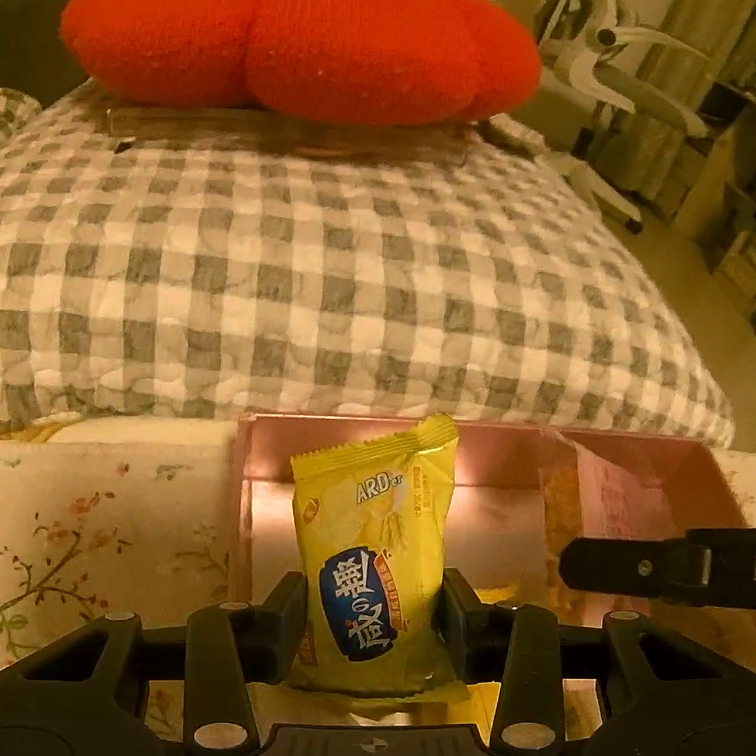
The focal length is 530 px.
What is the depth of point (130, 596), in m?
0.18
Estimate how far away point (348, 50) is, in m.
0.22
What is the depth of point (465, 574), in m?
0.23
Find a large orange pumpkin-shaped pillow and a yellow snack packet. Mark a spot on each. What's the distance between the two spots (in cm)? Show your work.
Large orange pumpkin-shaped pillow: pixel (388, 48), depth ≈ 22.2 cm
Yellow snack packet: pixel (373, 502), depth ≈ 13.4 cm
Offset across the image ≈ 23.3 cm
Depth offset = 22.2 - 13.4 = 8.8 cm
Straight-line distance = √(offset across the image² + depth offset²) = √(23.3² + 8.8²) = 24.9 cm
